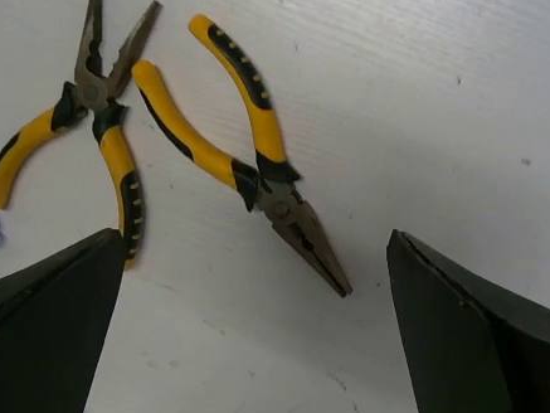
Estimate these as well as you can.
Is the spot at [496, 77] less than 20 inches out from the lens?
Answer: Yes
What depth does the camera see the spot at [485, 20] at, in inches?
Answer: 8.9 inches
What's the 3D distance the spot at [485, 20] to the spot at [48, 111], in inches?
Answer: 9.2 inches
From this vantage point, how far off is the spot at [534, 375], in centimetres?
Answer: 6.8 centimetres
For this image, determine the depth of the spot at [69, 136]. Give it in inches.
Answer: 11.2 inches
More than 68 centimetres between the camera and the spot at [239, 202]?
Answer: No
